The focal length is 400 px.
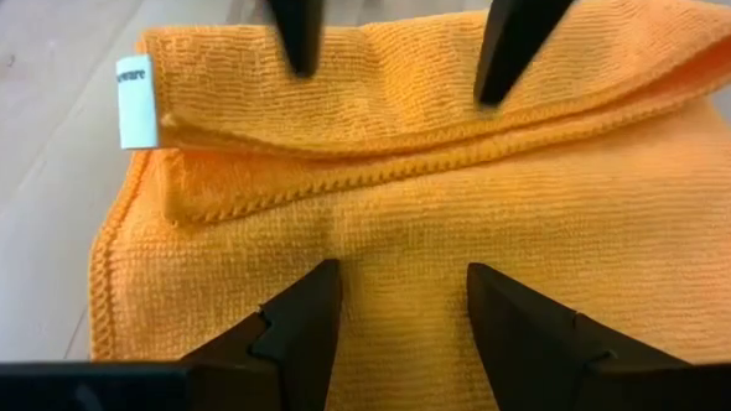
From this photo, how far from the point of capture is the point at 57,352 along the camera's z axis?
0.098m

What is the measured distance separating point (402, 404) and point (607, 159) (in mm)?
95

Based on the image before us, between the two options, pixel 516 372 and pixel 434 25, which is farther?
pixel 434 25

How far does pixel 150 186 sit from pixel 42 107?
5.8 cm

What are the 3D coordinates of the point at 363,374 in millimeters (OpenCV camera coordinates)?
(0, 42, 99)

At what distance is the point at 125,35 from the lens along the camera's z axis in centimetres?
15.2

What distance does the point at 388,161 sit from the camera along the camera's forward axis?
0.118 metres

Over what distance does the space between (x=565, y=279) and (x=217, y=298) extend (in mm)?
93

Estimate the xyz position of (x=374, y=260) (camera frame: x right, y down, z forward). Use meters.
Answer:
(0.003, 0.015, 0.108)

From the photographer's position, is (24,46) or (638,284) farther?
(24,46)

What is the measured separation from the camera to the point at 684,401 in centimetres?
4.1

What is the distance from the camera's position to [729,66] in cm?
12.6

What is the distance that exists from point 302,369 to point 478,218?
6.5cm

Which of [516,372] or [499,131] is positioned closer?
[516,372]

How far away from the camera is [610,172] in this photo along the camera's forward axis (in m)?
0.119

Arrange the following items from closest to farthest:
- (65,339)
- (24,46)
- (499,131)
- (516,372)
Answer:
(516,372) < (65,339) < (499,131) < (24,46)

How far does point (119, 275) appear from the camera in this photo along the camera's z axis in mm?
100

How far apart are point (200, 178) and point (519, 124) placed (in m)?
0.095

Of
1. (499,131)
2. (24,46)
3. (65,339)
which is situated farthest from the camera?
(24,46)

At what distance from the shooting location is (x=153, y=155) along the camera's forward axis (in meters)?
0.118

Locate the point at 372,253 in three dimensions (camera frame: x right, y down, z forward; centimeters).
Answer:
(0.2, 1.3, 10.9)

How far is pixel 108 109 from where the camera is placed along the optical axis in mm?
135

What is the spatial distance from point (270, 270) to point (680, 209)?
0.390 ft
